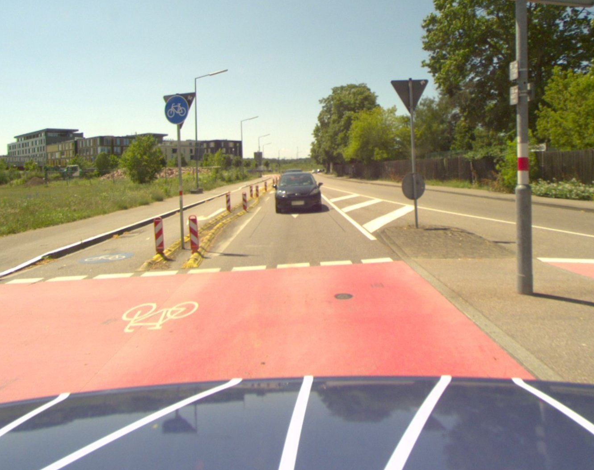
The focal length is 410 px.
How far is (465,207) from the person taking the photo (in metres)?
15.4

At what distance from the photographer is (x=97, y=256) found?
30.6 feet

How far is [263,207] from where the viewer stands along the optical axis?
18.5 metres

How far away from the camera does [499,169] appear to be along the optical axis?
65.6ft

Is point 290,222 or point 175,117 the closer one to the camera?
point 175,117

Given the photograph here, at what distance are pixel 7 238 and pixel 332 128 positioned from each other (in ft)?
160

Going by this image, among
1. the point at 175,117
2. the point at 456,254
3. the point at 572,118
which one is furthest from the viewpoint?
the point at 572,118

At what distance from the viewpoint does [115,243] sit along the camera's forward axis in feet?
36.0

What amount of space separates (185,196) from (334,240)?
1862 cm

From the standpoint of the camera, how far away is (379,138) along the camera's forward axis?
1781 inches

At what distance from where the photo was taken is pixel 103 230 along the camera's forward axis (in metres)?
12.3

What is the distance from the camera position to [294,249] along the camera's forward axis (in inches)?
336

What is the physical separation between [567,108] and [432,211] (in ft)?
36.4

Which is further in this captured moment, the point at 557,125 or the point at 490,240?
the point at 557,125

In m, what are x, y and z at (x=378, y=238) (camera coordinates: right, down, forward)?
(1.70, 0.04, 8.41)

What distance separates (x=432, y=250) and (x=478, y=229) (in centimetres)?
369

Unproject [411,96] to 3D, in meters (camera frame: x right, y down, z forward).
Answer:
(2.49, -2.97, 8.31)

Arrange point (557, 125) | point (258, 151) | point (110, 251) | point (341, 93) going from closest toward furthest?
point (110, 251) < point (557, 125) < point (341, 93) < point (258, 151)

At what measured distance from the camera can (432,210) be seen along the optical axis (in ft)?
48.7

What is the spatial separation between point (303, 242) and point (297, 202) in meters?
5.09

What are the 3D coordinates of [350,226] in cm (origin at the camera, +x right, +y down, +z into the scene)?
(148, -26, 1097)

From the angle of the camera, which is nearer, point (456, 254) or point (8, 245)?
point (456, 254)

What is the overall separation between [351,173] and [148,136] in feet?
97.0
